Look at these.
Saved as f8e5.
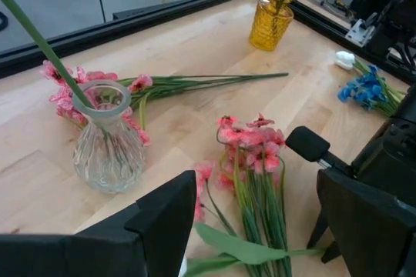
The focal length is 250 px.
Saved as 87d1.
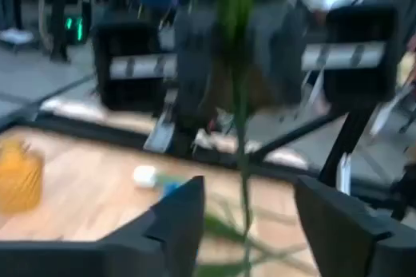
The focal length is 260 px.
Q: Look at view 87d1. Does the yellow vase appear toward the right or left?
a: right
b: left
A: b
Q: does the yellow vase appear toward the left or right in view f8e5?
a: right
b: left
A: a
